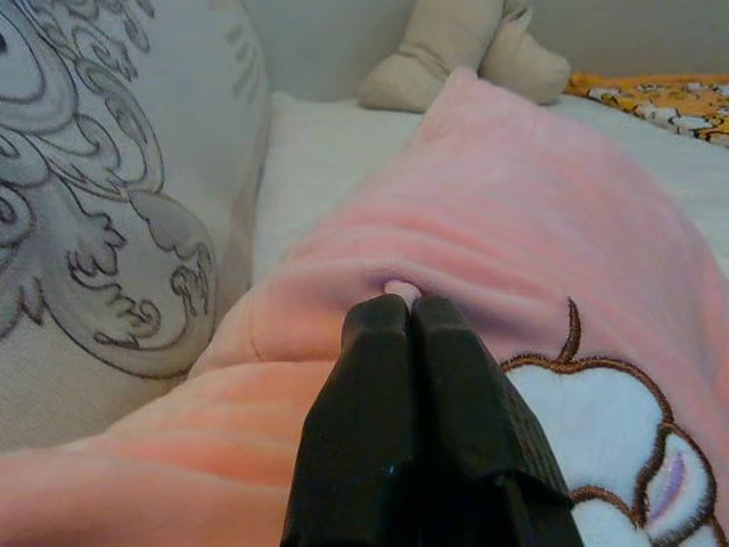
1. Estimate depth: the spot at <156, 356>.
The spot at <156, 356> sits about 0.177 m away.
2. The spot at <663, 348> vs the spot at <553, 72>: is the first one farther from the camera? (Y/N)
N
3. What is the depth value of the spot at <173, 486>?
Around 0.091 m.
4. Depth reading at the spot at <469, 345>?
It's 0.074 m away.
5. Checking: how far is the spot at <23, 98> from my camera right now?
Maybe 0.158 m.
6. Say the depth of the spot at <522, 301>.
The depth is 0.120 m.
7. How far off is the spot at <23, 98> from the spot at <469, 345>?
Approximately 0.174 m.
